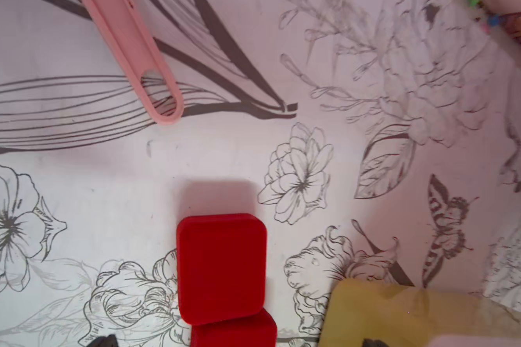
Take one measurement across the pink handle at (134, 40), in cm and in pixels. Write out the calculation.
True size ≈ 2.1 cm
Edges: (113, 52), (149, 32)
Size in the image = √((149 - 113)² + (52 - 32)²) = 41 px
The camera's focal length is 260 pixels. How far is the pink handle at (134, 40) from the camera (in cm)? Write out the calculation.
Distance = focal length × true size / size in the image = 260 × 2.1 / 41 = 13.3 cm
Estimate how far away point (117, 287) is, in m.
0.157
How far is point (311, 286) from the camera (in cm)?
20.1
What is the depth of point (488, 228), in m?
0.256
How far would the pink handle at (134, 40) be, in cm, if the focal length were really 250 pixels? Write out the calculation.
Distance = focal length × true size / size in the image = 250 × 2.1 / 41 = 12.8 cm
